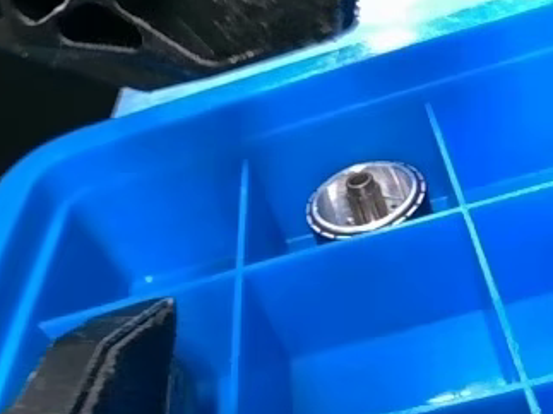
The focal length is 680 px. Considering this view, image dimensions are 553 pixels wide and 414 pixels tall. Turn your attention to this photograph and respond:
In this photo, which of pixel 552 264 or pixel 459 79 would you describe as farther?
pixel 459 79

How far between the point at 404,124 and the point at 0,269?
107mm

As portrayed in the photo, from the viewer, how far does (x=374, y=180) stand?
0.17m

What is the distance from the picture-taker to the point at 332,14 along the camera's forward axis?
0.243ft

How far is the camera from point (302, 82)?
0.576 feet

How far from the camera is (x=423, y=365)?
15.6 centimetres

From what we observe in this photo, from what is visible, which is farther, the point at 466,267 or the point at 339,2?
the point at 466,267

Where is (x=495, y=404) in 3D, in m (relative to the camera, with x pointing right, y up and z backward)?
(0.037, -0.033, -0.109)

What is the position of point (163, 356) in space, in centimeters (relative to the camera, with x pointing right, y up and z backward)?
(-1.5, -2.0, -9.1)

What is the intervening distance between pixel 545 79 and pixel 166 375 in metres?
0.13

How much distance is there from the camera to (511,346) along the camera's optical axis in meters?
0.12

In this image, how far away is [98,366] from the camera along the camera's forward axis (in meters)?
0.07

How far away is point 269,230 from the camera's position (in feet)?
0.61

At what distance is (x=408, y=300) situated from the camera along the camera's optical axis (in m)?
0.16

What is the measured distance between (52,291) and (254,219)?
54mm

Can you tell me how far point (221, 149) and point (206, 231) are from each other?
0.03 metres

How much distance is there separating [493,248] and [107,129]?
0.11 meters

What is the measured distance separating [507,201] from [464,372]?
0.04 metres

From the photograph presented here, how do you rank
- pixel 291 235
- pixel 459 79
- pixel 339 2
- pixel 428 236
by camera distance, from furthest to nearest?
pixel 291 235 > pixel 459 79 > pixel 428 236 > pixel 339 2

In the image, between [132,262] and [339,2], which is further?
[132,262]

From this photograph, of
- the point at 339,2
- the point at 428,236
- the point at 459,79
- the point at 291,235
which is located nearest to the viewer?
the point at 339,2

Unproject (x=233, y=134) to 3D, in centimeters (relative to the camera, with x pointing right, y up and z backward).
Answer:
(-1.1, 1.9, -18.2)

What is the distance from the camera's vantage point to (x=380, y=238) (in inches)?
5.85
